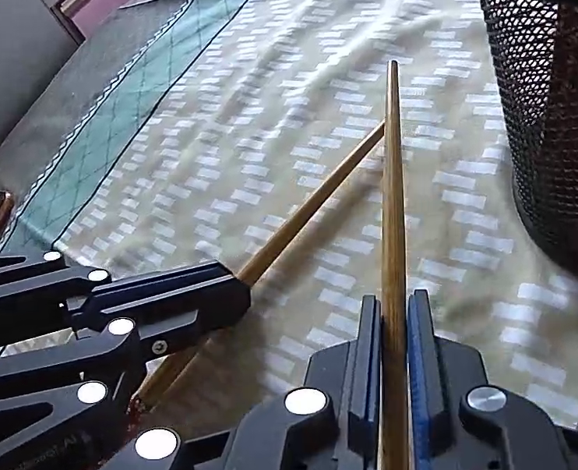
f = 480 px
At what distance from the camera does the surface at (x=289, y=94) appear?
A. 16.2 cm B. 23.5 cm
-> B
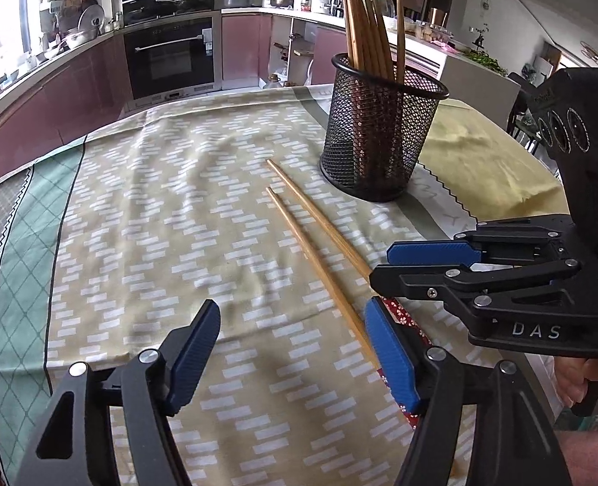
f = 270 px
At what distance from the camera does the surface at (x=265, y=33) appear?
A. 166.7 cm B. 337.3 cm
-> A
